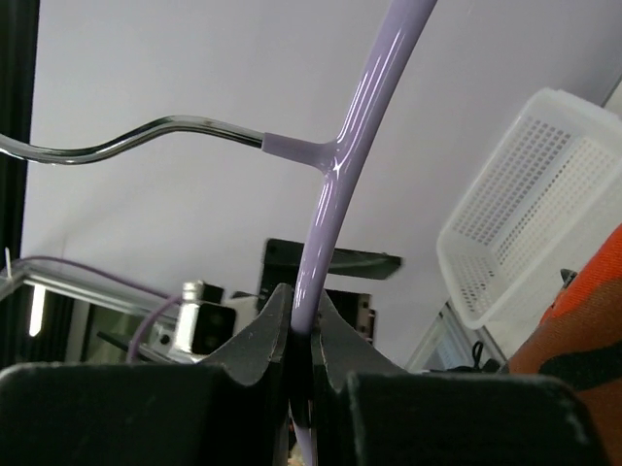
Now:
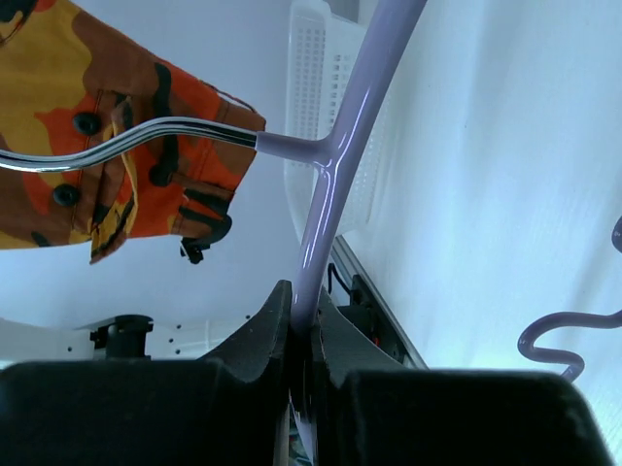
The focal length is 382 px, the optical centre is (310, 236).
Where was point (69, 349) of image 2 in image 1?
hidden
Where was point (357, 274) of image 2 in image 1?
[492, 358]
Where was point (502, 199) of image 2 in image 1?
out of view
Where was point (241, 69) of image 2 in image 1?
[449, 127]
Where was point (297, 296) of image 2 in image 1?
on the gripper
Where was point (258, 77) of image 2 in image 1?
[460, 138]
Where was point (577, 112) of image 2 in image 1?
out of view
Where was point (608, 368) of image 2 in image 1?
out of view
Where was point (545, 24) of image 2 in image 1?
out of view
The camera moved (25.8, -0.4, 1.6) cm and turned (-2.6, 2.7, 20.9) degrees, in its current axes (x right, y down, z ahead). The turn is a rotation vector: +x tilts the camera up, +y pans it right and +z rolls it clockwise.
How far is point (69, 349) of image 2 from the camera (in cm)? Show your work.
In image 1: hidden, so can't triangulate
Depth by eye ≈ 51.5 cm
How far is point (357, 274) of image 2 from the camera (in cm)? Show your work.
In image 1: (492, 358)
Lens distortion: small
Corrected for the turn = (492, 358) rotated by (2.6, -2.7, -20.9) degrees = (496, 270)
Disparity in x = 496 - 357 = 139 px
Pixels from centre = 496 - 310 = 186 px
Depth = (focal length * move right - pixels from centre * move ahead) / disparity = (382 * 25.8 - 186 * 1.6) / 139 = (9855.6 - 297.6) / 139 = 9558 / 139 = 68.8 cm
